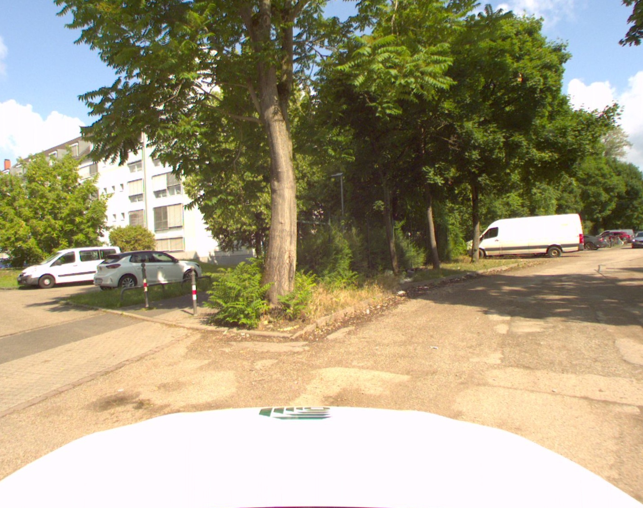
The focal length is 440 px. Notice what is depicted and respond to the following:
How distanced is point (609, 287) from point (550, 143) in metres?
8.96

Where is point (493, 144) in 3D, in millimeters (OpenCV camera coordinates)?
(6120, -3914, 16171)

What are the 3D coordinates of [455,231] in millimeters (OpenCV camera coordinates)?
(8523, -1462, 29093)

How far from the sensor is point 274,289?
8.02 m

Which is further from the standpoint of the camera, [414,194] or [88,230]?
[88,230]

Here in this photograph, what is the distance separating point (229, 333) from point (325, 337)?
168 centimetres

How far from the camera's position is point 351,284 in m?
11.3

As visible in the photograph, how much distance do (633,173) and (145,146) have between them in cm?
7698

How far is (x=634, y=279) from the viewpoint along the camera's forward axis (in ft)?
43.5

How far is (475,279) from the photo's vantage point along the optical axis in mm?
15109

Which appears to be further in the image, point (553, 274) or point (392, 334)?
point (553, 274)

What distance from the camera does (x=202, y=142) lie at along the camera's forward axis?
791cm

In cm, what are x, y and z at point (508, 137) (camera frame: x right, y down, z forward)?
(709, -441, 1721)

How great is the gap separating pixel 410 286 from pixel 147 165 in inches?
1436

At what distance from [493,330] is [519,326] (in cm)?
60

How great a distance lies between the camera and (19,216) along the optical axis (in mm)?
27974

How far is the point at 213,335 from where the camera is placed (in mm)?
7299

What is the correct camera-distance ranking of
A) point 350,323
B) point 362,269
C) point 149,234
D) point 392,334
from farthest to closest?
point 149,234 > point 362,269 > point 350,323 > point 392,334

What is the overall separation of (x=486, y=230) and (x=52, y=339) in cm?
2756

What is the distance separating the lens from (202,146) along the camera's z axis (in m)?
7.97

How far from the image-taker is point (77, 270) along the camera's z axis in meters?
21.0

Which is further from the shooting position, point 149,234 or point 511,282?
point 149,234

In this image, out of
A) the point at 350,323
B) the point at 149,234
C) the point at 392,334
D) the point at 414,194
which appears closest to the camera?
the point at 392,334
